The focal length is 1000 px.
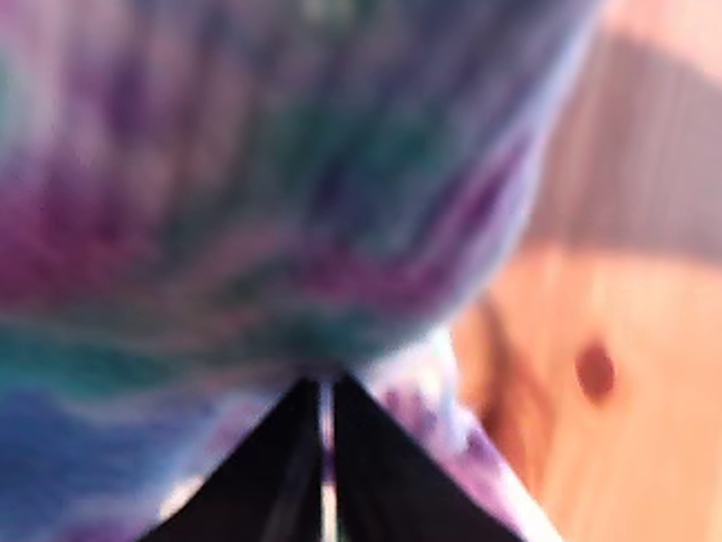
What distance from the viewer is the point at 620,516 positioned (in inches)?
9.35

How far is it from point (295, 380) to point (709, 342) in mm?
155

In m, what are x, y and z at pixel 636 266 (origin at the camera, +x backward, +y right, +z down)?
(-0.257, 0.068, -0.001)

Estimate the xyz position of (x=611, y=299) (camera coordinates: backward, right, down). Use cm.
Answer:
(-25.1, 6.1, 0.7)

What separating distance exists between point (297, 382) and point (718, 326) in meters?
0.163

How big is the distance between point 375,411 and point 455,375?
107 mm

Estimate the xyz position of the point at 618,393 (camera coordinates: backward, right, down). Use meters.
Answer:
(-0.245, 0.060, 0.029)

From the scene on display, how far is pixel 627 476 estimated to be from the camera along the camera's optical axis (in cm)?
24.1

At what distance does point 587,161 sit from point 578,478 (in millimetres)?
78

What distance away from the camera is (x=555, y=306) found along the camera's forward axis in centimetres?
24.3

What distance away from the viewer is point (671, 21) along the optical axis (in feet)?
0.929

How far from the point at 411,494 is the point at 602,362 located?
0.508 feet

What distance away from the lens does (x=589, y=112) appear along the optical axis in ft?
0.857

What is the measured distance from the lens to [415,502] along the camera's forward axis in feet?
0.321

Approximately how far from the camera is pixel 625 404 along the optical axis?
0.246 metres

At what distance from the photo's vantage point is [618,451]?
0.241 meters

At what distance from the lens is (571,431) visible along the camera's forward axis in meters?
0.237
